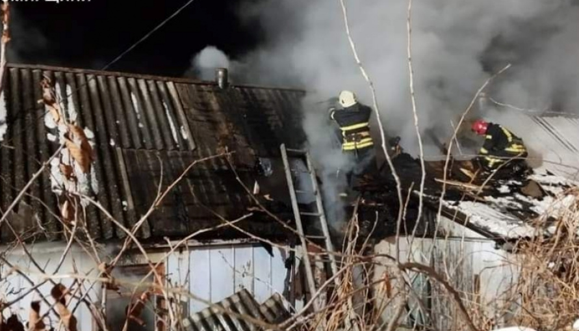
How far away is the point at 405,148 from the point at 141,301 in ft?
29.8

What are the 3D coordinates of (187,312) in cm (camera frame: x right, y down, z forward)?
(-147, 212, 759)

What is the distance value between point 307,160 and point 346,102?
1.29 metres

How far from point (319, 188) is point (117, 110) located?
12.5 feet

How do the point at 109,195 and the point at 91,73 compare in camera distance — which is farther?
the point at 91,73

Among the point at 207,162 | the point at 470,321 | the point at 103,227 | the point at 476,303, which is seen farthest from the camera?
the point at 207,162

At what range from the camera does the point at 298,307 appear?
26.6ft

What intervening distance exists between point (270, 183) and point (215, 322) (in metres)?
2.91

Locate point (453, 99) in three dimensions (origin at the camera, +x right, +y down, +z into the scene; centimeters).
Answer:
(365, -146, 1185)

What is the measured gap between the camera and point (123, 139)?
8723 millimetres

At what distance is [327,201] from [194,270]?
2543 mm

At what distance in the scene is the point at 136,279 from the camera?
739cm

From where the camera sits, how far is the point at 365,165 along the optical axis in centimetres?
947

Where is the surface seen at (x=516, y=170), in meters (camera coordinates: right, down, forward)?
(4.46, 0.09, 10.44)

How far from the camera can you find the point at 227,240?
7842 mm

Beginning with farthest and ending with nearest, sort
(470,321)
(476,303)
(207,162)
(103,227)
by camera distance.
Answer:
(207,162), (103,227), (476,303), (470,321)

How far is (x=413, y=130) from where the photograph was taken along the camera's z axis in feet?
35.9

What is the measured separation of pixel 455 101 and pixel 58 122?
1071 centimetres

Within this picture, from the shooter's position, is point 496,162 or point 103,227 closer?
point 103,227

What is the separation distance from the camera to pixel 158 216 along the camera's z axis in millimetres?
7661

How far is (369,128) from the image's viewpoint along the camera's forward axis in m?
10.2

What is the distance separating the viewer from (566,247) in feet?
13.8

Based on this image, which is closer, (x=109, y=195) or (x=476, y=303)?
(x=476, y=303)
